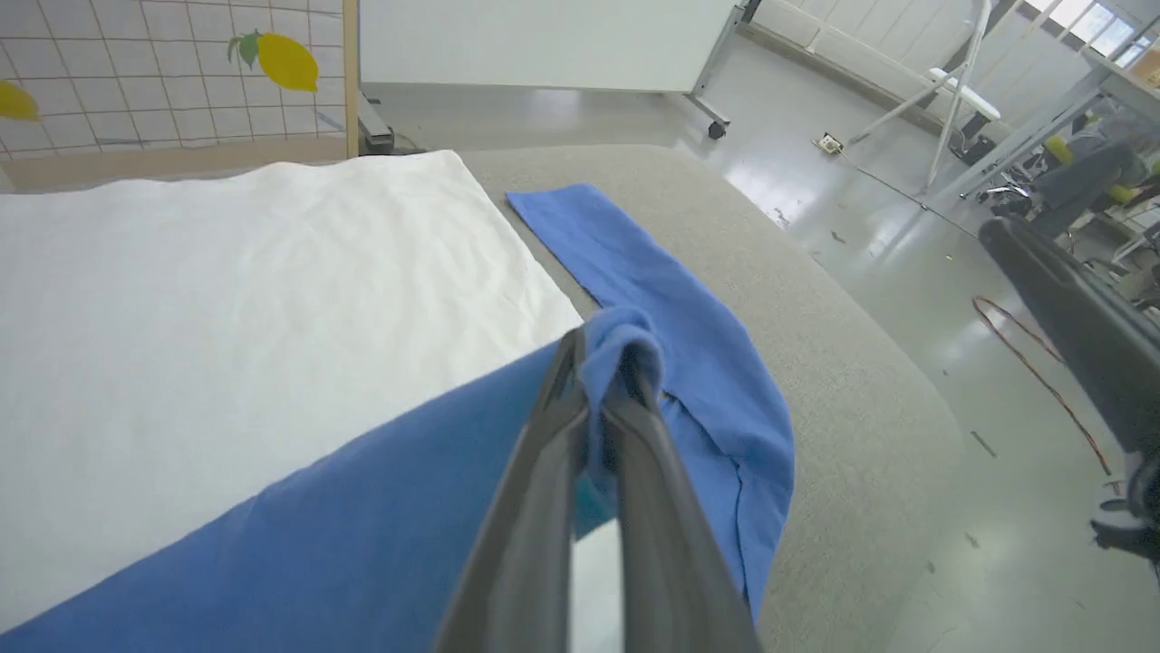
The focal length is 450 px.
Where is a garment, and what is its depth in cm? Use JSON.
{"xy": [722, 404], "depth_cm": 28.7}
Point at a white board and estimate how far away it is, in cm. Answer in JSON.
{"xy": [557, 43], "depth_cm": 113.9}
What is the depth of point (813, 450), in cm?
32.0
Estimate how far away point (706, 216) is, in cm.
48.8
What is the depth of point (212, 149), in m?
0.713
